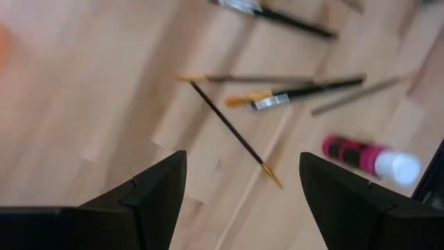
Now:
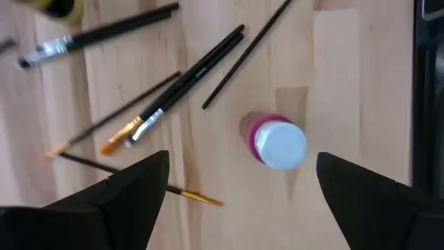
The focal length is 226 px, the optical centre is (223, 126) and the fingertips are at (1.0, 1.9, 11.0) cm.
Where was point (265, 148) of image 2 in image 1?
[397, 168]
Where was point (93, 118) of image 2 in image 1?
[236, 70]
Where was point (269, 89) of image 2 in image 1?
[356, 125]
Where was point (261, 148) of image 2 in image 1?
[395, 169]
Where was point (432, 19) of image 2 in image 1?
out of view
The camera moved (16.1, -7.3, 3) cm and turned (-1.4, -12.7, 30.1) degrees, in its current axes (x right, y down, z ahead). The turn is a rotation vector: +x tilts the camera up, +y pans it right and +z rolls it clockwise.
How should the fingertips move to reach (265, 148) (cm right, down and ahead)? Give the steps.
Same point in image 1: (397, 168)
Lens distortion: small
Without the rotation = (397, 168) rotated by (1.4, 12.7, -30.1) degrees = (489, 42)
Parallax in x = 489 - 265 = 224 px
Pixels from centre = 489 - 223 = 266 px
Depth = (focal length · move right - pixels from centre · move ahead) / parallax = (226 · 16.1 - 266 · 3) / 224 = (3638.6 - 798) / 224 = 2840.6 / 224 = 12.7 cm
Right of the camera = (x - centre x) · depth / focal length = (265 - 223) · 12.7 / 226 = 2.4 cm
Down from the camera = (y - centre y) · depth / focal length = (148 - 126) · 12.7 / 226 = 1.2 cm
From the fingertips = (right, down, depth) - fingertips = (2.4, 1.2, 12.7) - (1.0, 1.9, 11.0) = (1.4, -0.7, 1.7) cm
Would closing now pinch that exact spot? no
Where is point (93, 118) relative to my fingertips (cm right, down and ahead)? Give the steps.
Same point in image 1: (236, 70)
Lens distortion: small
Without the rotation = (236, 70) rotated by (1.4, 12.7, -30.1) degrees = (253, 51)
Parallax in x = 253 - 93 = 160 px
Pixels from centre = 253 - 223 = 30 px
Depth = (focal length · move right - pixels from centre · move ahead) / parallax = (226 · 16.1 - 30 · 3) / 160 = (3638.6 - 90) / 160 = 3548.6 / 160 = 22.2 cm
Right of the camera = (x - centre x) · depth / focal length = (93 - 223) · 22.2 / 226 = -12.8 cm
Down from the camera = (y - centre y) · depth / focal length = (118 - 126) · 22.2 / 226 = -0.8 cm
From the fingertips = (right, down, depth) - fingertips = (-12.8, -0.8, 22.2) - (1.0, 1.9, 11.0) = (-13.8, -2.7, 11.2) cm
Would closing now pinch that exact spot? no
